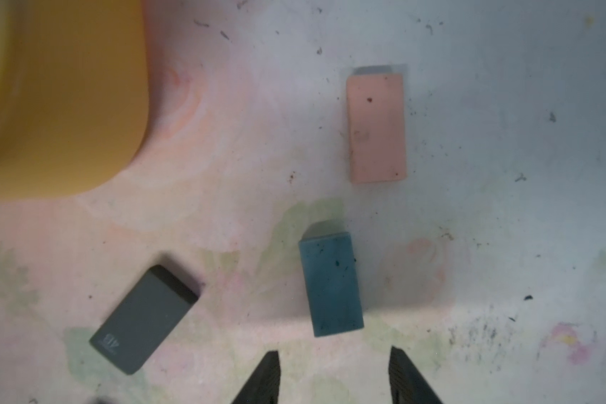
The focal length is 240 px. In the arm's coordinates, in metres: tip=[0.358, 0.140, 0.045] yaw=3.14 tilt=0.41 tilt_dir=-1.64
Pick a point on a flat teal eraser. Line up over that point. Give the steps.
Flat teal eraser: pixel (330, 284)
Where the gripper would land: (328, 331)
Error right in the image ≈ 0.002 m
Error up in the image ≈ 0.021 m
Image right, in the arm's axes = (cos(yaw), sin(yaw)) = (cos(3.14), sin(3.14)) = (-1.000, 0.002)
Image up, in the arm's axes = (-sin(yaw), cos(yaw)) = (-0.002, -1.000)
Move = error right · image right + error up · image up = 0.002 · (-1.000, 0.002) + 0.021 · (-0.002, -1.000) = (-0.002, -0.021) m
New position = tip + move = (0.358, 0.140) + (-0.002, -0.021) = (0.356, 0.119) m
Distance to move = √((-0.002)² + (-0.021)²) = 0.021 m
Lined up before the move (within 0.02 m)? 0.021 ≥ 0.02, so no
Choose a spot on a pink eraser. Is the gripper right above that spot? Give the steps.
Pink eraser: pixel (377, 128)
Where the gripper would land: (328, 331)
Error right in the image ≈ 0.023 m
Error up in the image ≈ 0.089 m
Image right, in the arm's axes = (cos(yaw), sin(yaw)) = (cos(3.14), sin(3.14)) = (-1.000, 0.002)
Image up, in the arm's axes = (-sin(yaw), cos(yaw)) = (-0.002, -1.000)
Move = error right · image right + error up · image up = 0.023 · (-1.000, 0.002) + 0.089 · (-0.002, -1.000) = (-0.023, -0.089) m
New position = tip + move = (0.358, 0.140) + (-0.023, -0.089) = (0.335, 0.051) m
Distance to move = √((-0.023)² + (-0.089)²) = 0.092 m
Lined up (within 0.02 m)? 0.092 ≥ 0.02, so no
